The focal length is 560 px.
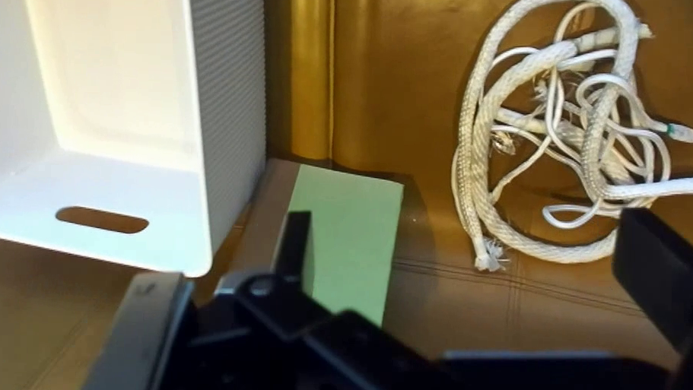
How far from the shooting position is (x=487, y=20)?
50.3cm

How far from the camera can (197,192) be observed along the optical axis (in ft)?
2.026

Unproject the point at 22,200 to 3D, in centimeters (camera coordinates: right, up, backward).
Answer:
(-34.1, -0.5, -60.2)

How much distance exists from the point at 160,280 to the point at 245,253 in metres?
0.418

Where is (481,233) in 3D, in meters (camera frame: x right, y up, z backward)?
(0.147, -0.042, -0.603)

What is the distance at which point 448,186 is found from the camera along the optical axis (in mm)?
590

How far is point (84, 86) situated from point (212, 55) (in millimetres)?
259

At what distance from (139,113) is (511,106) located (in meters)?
0.400

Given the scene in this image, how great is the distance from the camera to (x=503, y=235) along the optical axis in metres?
0.591

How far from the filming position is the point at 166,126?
62.4 cm

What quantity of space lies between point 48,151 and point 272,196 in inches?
11.62

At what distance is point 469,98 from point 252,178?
231mm

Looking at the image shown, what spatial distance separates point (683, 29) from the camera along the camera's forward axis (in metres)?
0.468

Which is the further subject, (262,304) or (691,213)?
(691,213)

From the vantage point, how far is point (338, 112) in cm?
57.6

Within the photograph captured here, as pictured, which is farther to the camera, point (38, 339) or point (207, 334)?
point (38, 339)

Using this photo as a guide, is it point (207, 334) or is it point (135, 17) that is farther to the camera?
point (135, 17)

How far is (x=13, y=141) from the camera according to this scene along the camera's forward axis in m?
0.619

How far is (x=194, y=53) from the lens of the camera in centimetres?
40.6

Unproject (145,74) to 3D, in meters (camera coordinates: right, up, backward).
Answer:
(-0.214, 0.129, -0.598)

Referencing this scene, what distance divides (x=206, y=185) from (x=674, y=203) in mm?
445
